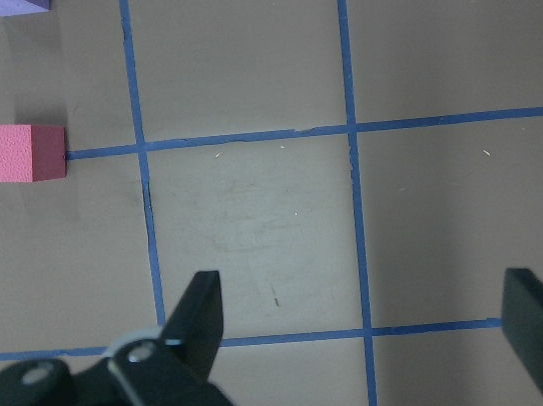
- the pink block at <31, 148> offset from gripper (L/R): left 32 centimetres
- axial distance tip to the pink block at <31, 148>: 31 centimetres
